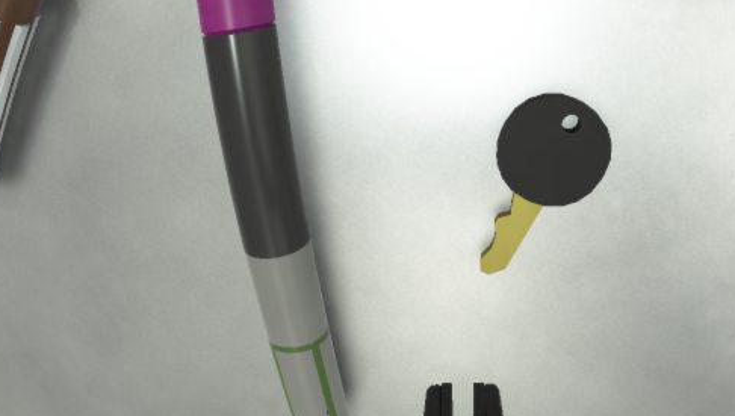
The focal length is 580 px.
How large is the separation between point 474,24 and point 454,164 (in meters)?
0.03

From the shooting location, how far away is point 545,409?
0.15 meters

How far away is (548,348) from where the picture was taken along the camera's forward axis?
0.14 metres

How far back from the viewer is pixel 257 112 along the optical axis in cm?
11.4

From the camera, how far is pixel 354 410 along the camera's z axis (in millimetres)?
163

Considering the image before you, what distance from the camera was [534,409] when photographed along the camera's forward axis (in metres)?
0.15

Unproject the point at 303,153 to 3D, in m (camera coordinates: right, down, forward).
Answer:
(-0.015, -0.012, 0.132)

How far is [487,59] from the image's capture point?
4.55 inches

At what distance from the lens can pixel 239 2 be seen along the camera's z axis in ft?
0.34

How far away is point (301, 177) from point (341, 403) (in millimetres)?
61

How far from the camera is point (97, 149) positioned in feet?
0.47

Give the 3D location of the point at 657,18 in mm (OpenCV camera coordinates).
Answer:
(59, -39, 105)
